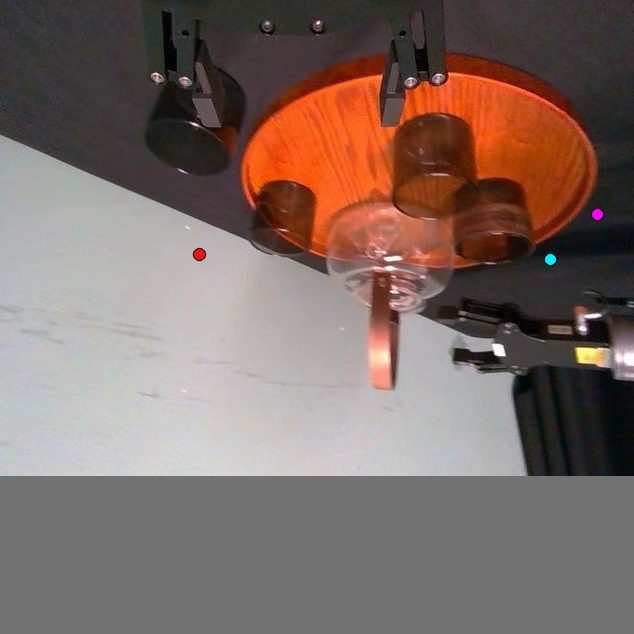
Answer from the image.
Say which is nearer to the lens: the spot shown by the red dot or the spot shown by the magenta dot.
the spot shown by the magenta dot

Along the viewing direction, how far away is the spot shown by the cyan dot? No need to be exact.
51 centimetres

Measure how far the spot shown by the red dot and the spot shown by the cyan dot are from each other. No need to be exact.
46 centimetres

